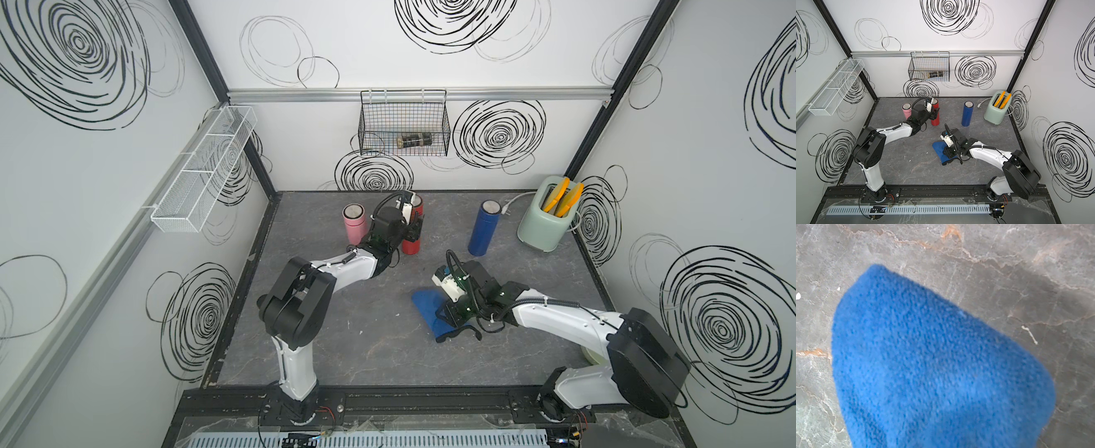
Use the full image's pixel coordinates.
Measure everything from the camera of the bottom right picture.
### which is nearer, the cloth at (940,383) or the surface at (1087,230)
The cloth at (940,383).

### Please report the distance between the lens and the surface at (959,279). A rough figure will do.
About 173 millimeters.

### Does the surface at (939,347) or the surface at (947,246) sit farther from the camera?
The surface at (947,246).

